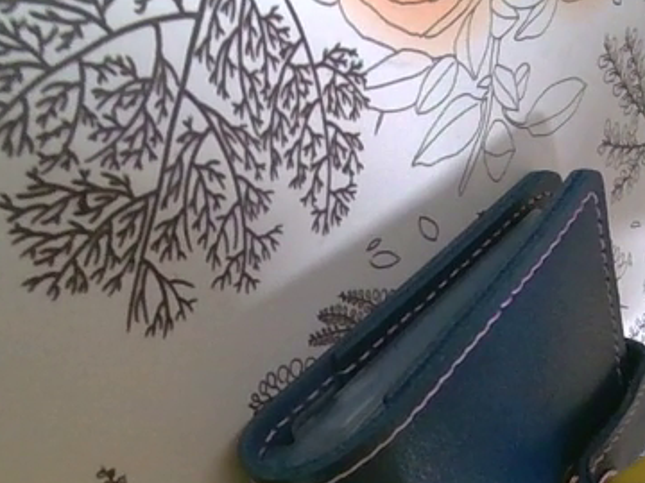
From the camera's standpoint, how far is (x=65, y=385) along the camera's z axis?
7.0cm

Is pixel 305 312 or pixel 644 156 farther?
pixel 644 156

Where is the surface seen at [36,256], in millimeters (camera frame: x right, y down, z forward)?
(-27, 2, 66)

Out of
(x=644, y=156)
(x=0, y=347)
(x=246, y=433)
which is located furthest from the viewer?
(x=644, y=156)

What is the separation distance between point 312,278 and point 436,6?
42mm

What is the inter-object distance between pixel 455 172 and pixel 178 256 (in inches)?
1.98

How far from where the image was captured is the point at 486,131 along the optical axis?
0.372ft

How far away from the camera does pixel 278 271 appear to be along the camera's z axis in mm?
87

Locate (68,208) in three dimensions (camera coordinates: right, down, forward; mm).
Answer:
(-24, -3, 68)

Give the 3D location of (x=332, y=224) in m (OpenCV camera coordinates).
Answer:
(0.001, -0.002, 0.093)

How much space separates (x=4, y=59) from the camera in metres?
0.062

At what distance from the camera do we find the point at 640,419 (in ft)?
0.440

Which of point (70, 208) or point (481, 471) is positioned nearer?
point (70, 208)

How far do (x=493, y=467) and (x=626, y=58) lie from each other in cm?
8.9

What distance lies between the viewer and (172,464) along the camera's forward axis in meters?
0.080

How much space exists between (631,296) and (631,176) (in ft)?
0.099

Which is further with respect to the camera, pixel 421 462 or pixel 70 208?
pixel 421 462

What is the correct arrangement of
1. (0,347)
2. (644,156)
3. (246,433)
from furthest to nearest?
(644,156) > (246,433) > (0,347)

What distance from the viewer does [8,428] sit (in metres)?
0.066

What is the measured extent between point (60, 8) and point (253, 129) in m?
0.024

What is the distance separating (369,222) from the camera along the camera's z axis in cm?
9.8

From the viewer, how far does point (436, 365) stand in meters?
0.089
